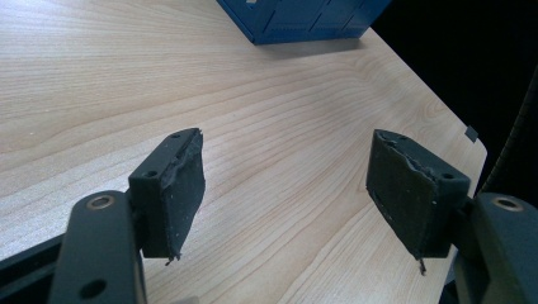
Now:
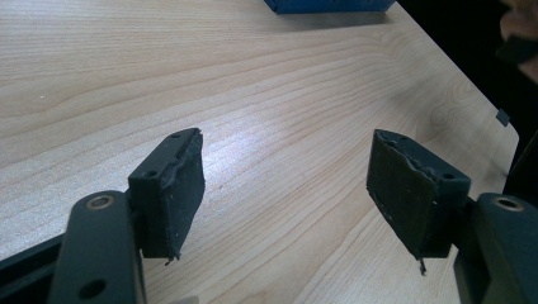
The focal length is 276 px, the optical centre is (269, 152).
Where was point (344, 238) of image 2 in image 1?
[316, 255]
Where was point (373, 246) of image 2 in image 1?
[344, 262]
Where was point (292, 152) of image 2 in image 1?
[267, 176]
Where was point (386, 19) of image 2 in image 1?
[360, 45]
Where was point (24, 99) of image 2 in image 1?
[15, 136]
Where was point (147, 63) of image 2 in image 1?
[131, 98]
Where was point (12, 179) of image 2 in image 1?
[1, 212]
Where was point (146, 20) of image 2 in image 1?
[130, 57]
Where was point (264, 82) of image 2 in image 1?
[241, 111]
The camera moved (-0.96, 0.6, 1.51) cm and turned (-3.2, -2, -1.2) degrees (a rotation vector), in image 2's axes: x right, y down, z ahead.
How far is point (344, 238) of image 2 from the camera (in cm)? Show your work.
In image 1: (316, 255)
Lens distortion: small
Without the rotation = (316, 255) rotated by (3.2, 2, 1.2) degrees = (323, 239)
Disparity in x = 323 − 344 = -21 px
Pixels from centre = 323 − 269 = 54 px
Depth = (focal length × move right − pixels from centre × move ahead) ÷ disparity = (276 × (-0.96) − 54 × 1.51) ÷ (-21) = (-264.96 − 81.54) ÷ (-21) = -346.5 ÷ (-21) = 16.5 cm
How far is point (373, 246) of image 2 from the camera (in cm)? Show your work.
In image 1: (344, 262)
Lens distortion: small
Without the rotation = (344, 262) rotated by (3.2, 2, 1.2) degrees = (351, 247)
Disparity in x = 351 − 373 = -22 px
Pixels from centre = 351 − 269 = 82 px
Depth = (focal length × move right − pixels from centre × move ahead) ÷ disparity = (276 × (-0.96) − 82 × 1.51) ÷ (-22) = (-264.96 − 123.82) ÷ (-22) = -388.78 ÷ (-22) = 17.7 cm
